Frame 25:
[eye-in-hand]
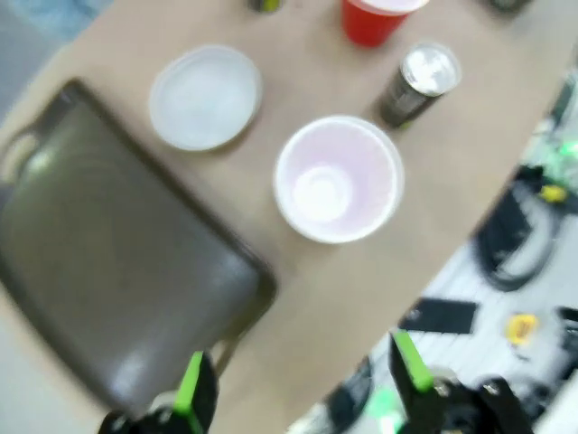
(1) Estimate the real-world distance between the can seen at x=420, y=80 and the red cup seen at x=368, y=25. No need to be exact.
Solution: ~4 inches
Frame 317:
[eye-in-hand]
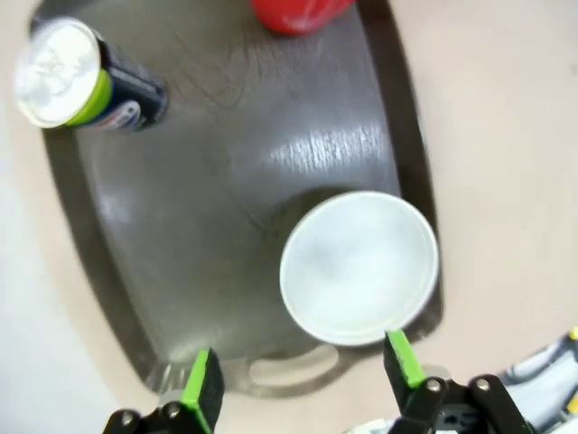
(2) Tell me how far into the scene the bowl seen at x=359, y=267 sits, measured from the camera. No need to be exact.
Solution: ~10 inches
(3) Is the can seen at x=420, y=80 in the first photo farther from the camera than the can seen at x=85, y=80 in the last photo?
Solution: yes
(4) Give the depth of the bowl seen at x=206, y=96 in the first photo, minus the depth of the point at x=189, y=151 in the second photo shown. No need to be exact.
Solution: 5 inches
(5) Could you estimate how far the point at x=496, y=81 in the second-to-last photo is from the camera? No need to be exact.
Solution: ~14 inches
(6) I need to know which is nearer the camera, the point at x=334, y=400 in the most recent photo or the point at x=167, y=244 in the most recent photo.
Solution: the point at x=167, y=244 in the most recent photo
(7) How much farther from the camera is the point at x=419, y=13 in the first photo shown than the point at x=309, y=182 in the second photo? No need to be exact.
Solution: 4 inches
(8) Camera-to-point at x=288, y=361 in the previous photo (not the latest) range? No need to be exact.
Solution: ~14 inches
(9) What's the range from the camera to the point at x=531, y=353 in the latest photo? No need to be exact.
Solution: ~13 inches
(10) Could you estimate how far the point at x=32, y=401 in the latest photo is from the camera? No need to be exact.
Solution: ~11 inches
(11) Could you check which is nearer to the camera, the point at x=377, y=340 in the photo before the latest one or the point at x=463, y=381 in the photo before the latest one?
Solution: the point at x=377, y=340 in the photo before the latest one
